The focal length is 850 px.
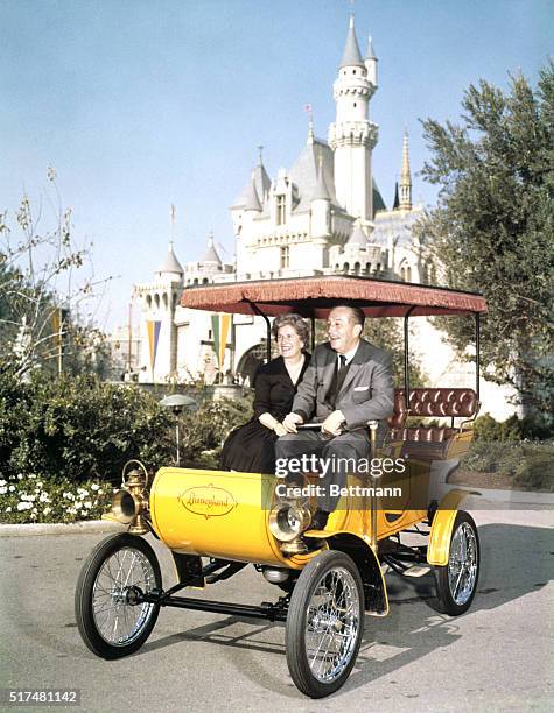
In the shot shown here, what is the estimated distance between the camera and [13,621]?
5605 mm

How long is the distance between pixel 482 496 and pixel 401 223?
55216 millimetres

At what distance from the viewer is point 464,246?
1712 centimetres

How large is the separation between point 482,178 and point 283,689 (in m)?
14.0

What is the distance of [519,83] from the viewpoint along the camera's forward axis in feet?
55.4

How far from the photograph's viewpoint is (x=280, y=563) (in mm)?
4652

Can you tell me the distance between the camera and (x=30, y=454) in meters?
10.3

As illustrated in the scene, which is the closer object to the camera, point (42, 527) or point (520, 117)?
point (42, 527)

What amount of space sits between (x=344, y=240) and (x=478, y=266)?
49384 mm

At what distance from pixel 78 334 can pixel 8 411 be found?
4775mm

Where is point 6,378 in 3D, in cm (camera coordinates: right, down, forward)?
(-331, 26, 1039)

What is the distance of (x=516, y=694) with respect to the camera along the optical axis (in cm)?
435

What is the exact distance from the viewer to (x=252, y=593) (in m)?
6.64

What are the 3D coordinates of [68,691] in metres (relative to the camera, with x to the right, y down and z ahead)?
(-1.05, 1.69, 4.28)

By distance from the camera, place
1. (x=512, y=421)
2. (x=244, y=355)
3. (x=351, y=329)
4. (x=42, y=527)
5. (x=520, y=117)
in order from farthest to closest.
1. (x=244, y=355)
2. (x=512, y=421)
3. (x=520, y=117)
4. (x=42, y=527)
5. (x=351, y=329)

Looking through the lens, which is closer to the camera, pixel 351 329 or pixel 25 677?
pixel 25 677

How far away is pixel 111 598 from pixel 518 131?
1412cm

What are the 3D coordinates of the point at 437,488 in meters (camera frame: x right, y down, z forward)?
(1.22, 1.01, 6.46)

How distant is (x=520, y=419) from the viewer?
24.7m

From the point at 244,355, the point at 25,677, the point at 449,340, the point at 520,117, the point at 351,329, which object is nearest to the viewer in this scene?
the point at 25,677

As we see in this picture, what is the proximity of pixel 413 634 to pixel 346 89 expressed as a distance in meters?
64.0

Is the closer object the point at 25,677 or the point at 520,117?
the point at 25,677

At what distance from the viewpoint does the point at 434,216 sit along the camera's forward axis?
1859cm
